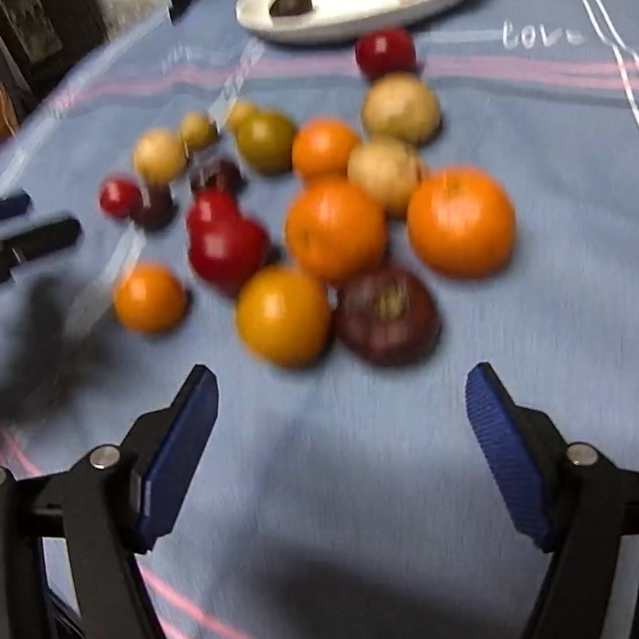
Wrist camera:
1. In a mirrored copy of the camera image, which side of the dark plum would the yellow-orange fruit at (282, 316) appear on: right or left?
right
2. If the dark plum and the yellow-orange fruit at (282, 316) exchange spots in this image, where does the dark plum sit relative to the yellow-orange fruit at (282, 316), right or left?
left
